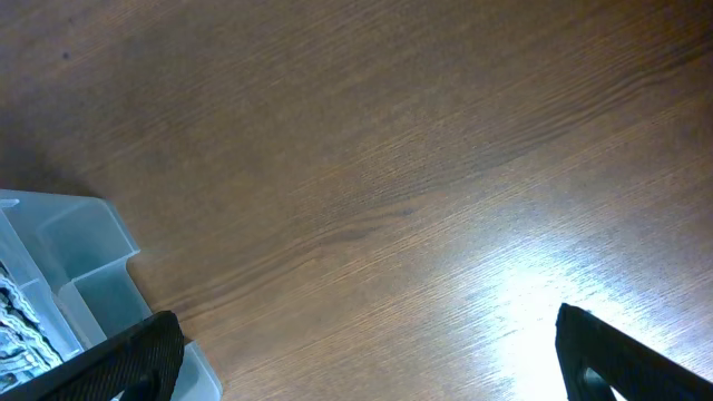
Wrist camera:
- estimated depth of the spot at pixel (x=490, y=267): 0.352 m
- farther of the spot at pixel (x=42, y=283) and the spot at pixel (x=544, y=225): the spot at pixel (x=544, y=225)
- the spot at pixel (x=296, y=344) camera range: 0.356 m
- farther from lens, the spot at pixel (x=301, y=134) or the spot at pixel (x=115, y=343): the spot at pixel (x=301, y=134)
- the spot at pixel (x=549, y=334) depth estimate: 0.355 m
